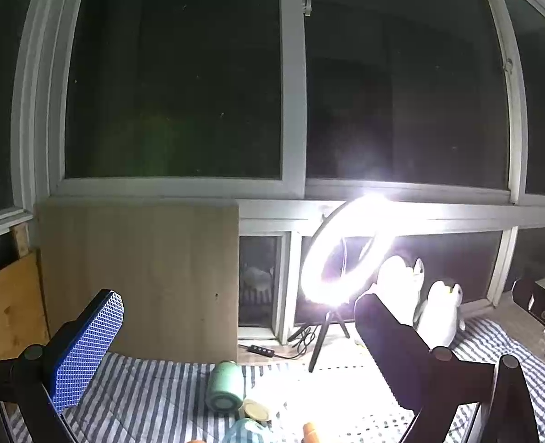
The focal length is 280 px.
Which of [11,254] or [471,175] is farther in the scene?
[471,175]

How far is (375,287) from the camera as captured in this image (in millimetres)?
837

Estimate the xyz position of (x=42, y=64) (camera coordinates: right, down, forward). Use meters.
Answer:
(-0.708, -0.492, 0.555)

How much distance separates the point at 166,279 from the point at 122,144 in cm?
39.9

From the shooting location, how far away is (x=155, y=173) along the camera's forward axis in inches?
28.41

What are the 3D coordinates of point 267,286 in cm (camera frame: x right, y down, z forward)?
(-1.3, 20.6, 87.8)

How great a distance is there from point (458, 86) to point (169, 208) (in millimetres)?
1064

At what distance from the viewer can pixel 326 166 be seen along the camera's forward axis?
78.9 cm

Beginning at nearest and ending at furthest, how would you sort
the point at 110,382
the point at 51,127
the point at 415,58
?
1. the point at 110,382
2. the point at 51,127
3. the point at 415,58

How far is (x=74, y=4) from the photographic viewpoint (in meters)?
0.531

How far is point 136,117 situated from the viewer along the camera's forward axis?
0.682 meters

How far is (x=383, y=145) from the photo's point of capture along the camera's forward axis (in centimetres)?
79.4

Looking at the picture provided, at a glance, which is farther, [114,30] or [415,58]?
[415,58]

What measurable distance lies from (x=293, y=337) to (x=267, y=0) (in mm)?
1048

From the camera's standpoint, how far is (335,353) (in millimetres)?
793

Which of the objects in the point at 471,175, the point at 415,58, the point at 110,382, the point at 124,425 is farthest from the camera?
the point at 471,175

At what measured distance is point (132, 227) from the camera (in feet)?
2.249

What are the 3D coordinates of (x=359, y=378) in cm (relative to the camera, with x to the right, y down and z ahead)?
(25.3, 43.6, 67.5)

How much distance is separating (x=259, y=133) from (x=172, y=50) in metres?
0.350

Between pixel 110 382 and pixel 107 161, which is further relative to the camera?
pixel 107 161

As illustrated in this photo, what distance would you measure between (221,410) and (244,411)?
0.053m

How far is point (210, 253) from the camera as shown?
710mm

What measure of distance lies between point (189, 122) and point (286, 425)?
2.637 feet
